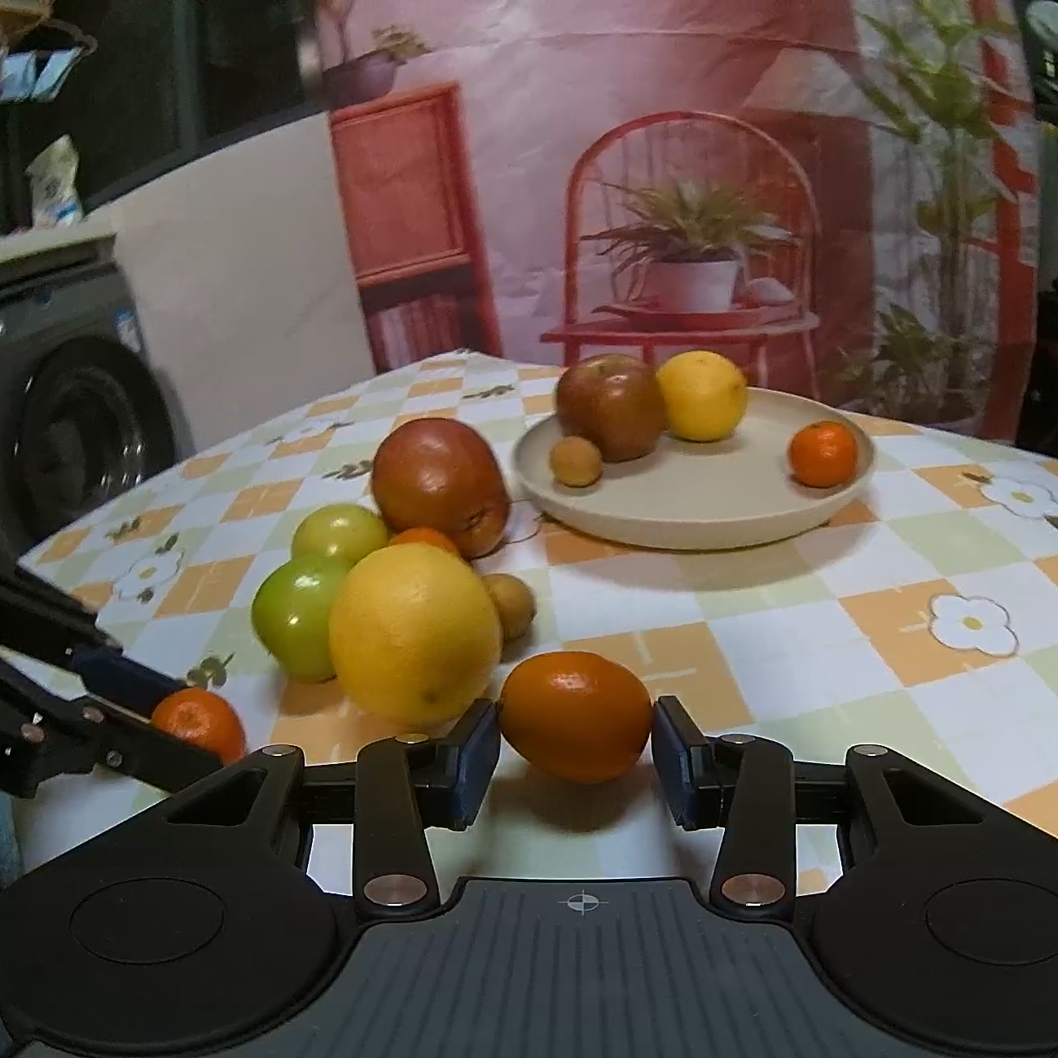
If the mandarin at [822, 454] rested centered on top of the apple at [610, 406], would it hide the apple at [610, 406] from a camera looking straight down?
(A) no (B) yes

A

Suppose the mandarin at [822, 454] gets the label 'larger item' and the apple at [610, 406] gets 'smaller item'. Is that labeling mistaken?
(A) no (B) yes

B

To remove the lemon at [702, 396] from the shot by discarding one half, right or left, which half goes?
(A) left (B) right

B

